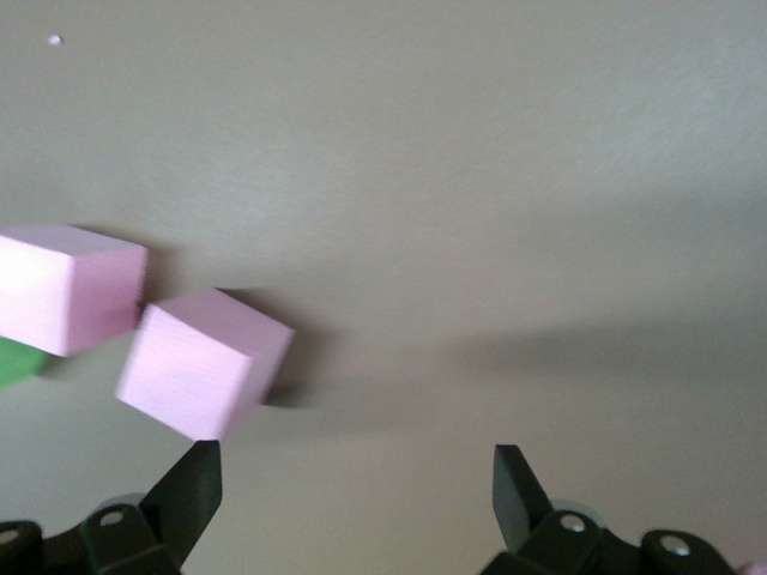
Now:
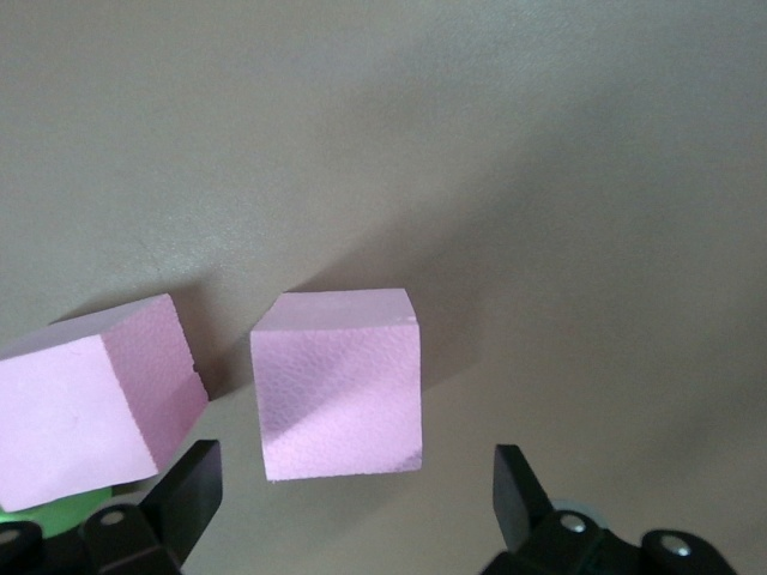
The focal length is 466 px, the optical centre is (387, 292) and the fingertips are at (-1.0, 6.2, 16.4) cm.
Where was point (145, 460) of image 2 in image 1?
[62, 345]
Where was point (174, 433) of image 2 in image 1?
[93, 337]
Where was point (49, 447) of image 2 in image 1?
[11, 303]
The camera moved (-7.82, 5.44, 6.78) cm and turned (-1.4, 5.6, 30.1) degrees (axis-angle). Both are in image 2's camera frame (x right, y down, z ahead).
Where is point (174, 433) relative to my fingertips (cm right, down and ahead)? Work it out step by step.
Same point in image 1: (93, 337)
Lens distortion: small
Without the rotation = (93, 337) rotated by (1.4, -5.6, -30.1) degrees = (94, 490)
Disparity in x = 94 − 174 = -80 px
Pixels from centre = 94 − 387 = -293 px
Depth = (focal length × move right − pixels from centre × move ahead) / disparity = (466 × (-7.82) − (-293) × 6.78) / (-80) = (-3644.12 − (-1986.54)) / (-80) = -1657.58 / (-80) = 20.7 cm
Right of the camera = (x − centre x) × depth / focal length = (174 − 387) × 20.7 / 466 = -9.5 cm
Down from the camera = (y − centre y) × depth / focal length = (433 − 292) × 20.7 / 466 = 6.3 cm
Offset = (right, down, depth) − fingertips = (-9.5, 6.3, 20.7) − (-1.0, 6.2, 16.4) = (-8.5, 0.1, 4.3) cm
Between the fingers? no
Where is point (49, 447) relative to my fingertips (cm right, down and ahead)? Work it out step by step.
Same point in image 1: (11, 303)
Lens distortion: small
Without the rotation = (11, 303) rotated by (1.4, -5.6, -30.1) degrees = (-7, 507)
Disparity in y = 507 − 447 = 60 px
Pixels from centre = 507 − 292 = 215 px
Depth = (focal length × move down − pixels from centre × move ahead) / disparity = (466 × 5.44 − 215 × 6.78) / 60 = (2535.04 − 1457.7) / 60 = 1077.34 / 60 = 18.0 cm
Right of the camera ≈ -13.2 cm
Down from the camera ≈ 6.1 cm
Offset = (right, down, depth) − fingertips = (-13.2, 6.1, 18.0) − (-1.0, 6.2, 16.4) = (-12.2, -0.1, 1.6) cm
Between the fingers? no
